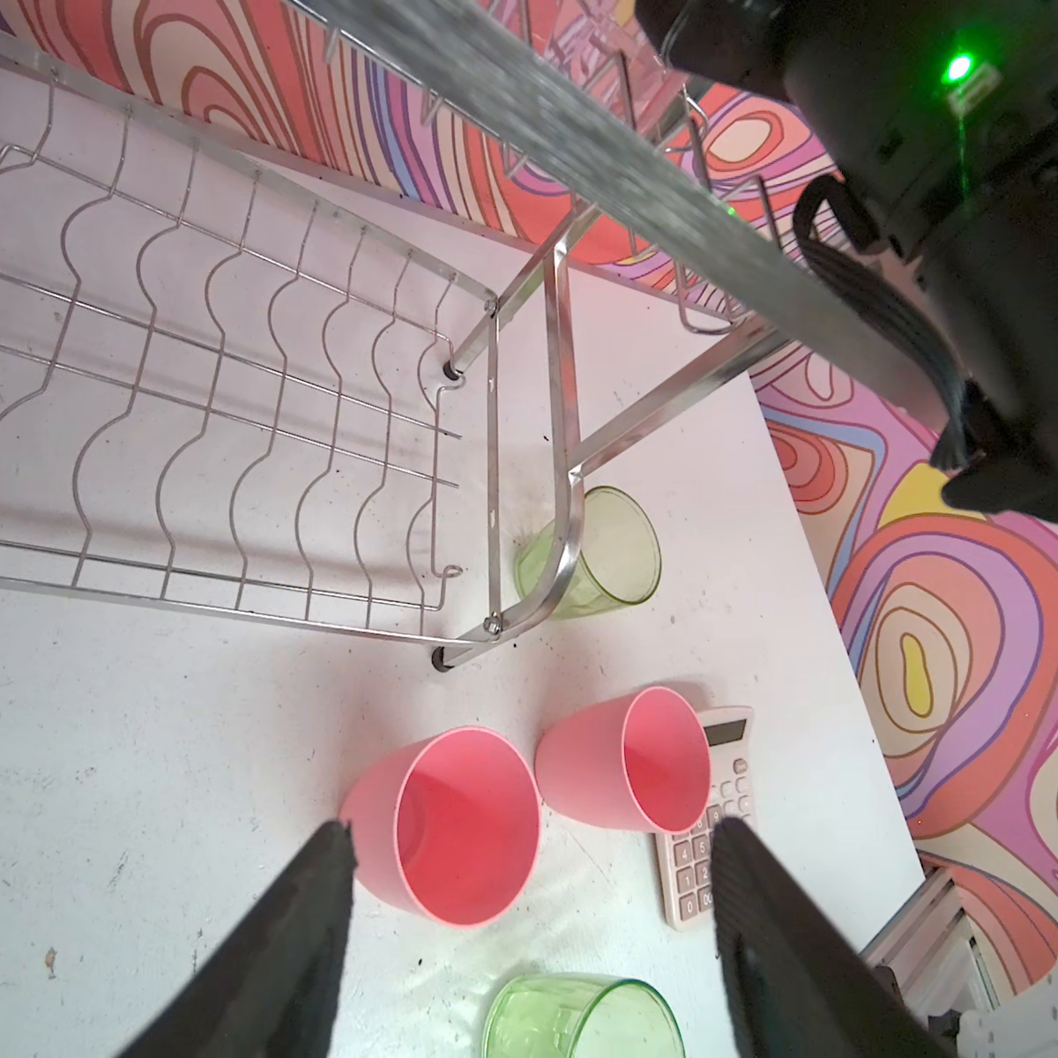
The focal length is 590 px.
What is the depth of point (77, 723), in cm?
28.3
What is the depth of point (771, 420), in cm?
89.3
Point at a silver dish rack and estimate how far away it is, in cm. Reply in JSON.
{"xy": [260, 472], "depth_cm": 37.4}
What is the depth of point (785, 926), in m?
0.070
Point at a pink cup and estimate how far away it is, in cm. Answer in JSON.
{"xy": [654, 784], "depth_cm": 39.6}
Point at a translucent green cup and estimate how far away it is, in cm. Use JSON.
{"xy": [560, 1016], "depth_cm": 30.2}
